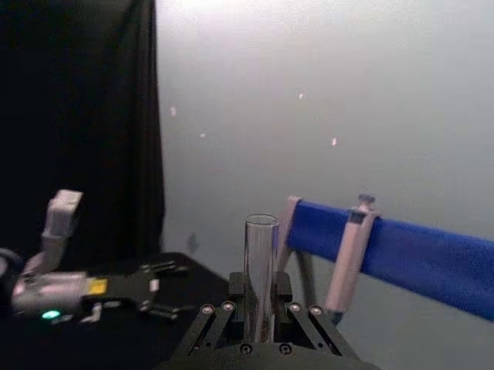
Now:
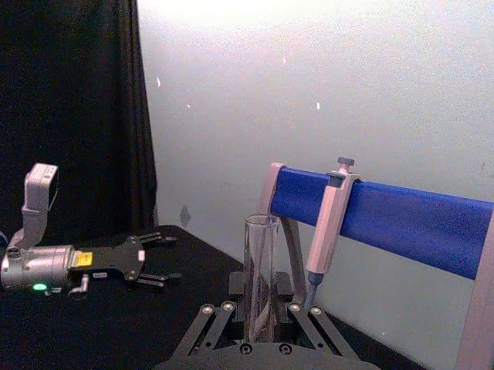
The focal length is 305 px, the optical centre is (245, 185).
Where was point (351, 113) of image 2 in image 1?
[367, 150]
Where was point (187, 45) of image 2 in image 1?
[204, 77]
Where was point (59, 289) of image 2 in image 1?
[71, 317]
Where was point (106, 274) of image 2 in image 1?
[118, 304]
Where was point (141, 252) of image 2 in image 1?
[154, 282]
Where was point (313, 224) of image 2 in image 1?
[333, 260]
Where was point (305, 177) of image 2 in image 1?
[323, 212]
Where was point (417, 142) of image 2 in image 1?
[434, 181]
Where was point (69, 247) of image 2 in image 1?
[83, 274]
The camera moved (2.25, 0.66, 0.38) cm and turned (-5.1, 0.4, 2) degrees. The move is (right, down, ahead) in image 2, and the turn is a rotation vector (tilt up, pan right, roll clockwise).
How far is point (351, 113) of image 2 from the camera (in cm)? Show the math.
Same point in image 1: (367, 150)
Lens distortion: small
Without the rotation = (367, 150) rotated by (5.1, -0.4, -2) degrees = (365, 118)
Disparity in x = 365 − 351 = 14 px
Pixels from centre = 365 − 245 = 120 px
Depth = (focal length × move right − pixels from centre × move ahead) ÷ disparity = (305 × 2.25 − 120 × 0.38) ÷ 14 = (686.25 − 45.6) ÷ 14 = 640.65 ÷ 14 = 45.8 cm
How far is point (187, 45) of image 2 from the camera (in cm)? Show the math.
Same point in image 1: (204, 77)
Lens distortion: small
Without the rotation = (204, 77) rotated by (5.1, -0.4, -2) degrees = (196, 47)
Disparity in x = 196 − 187 = 9 px, too small to triangulate
Depth ≈ 78.6 cm
